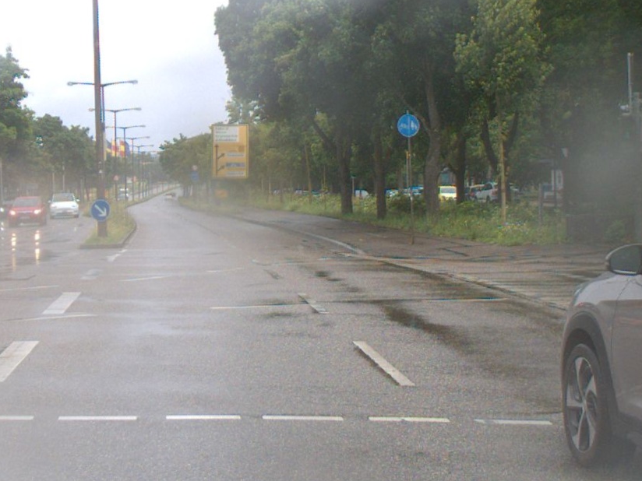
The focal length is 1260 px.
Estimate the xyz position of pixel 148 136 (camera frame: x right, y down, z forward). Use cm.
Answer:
(-498, -285, 3605)

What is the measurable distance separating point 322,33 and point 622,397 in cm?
3658

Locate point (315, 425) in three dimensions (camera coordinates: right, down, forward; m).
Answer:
(-0.04, 1.15, 8.29)

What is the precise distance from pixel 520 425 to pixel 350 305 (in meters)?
7.90

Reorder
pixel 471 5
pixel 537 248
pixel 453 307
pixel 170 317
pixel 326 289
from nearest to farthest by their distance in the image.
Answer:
pixel 170 317
pixel 453 307
pixel 326 289
pixel 537 248
pixel 471 5

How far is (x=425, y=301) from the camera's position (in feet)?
55.1

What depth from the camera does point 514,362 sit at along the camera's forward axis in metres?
11.3

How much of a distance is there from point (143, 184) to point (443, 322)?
22715 millimetres

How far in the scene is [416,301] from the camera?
660 inches

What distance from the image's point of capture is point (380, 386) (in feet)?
32.4

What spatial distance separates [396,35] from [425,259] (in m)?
14.9

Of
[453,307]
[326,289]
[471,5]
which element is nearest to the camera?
[453,307]

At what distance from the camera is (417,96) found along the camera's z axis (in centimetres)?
5091

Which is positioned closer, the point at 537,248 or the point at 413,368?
the point at 413,368

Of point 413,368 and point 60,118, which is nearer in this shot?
point 413,368

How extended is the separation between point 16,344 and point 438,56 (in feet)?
102

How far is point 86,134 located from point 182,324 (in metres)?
22.8

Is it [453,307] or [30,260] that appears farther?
[30,260]

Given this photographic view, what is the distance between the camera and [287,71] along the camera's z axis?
52.2 metres

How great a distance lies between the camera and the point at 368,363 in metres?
11.2

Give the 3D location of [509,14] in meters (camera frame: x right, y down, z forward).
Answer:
(5.08, -5.86, 34.53)

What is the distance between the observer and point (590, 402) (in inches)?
292

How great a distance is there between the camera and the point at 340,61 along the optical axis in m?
42.4
